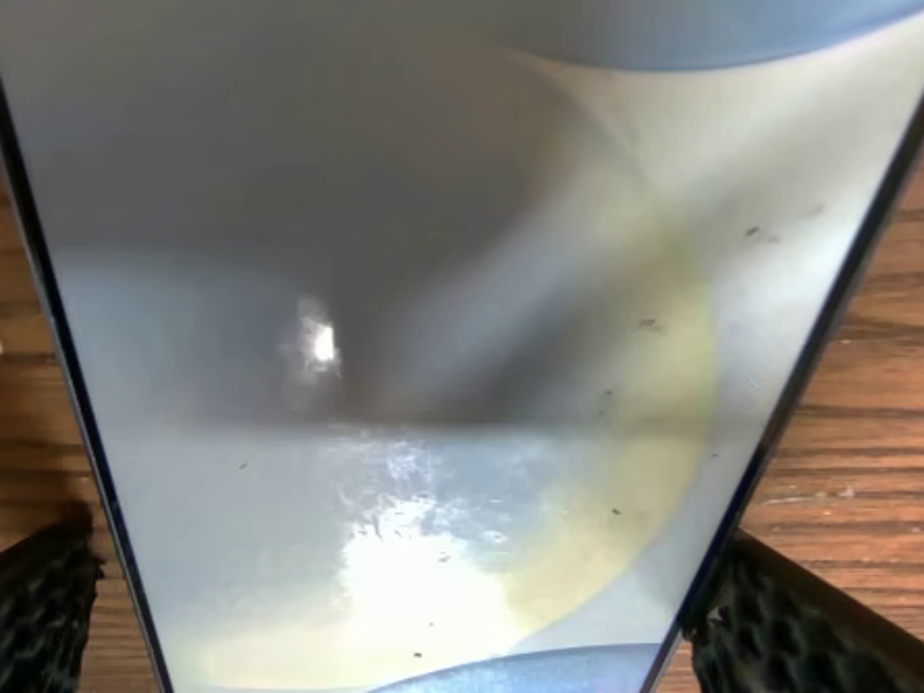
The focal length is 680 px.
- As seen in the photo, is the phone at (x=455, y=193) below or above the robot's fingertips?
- above
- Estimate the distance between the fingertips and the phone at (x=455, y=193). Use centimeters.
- ~5.6 cm
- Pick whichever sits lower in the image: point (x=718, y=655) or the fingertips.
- point (x=718, y=655)
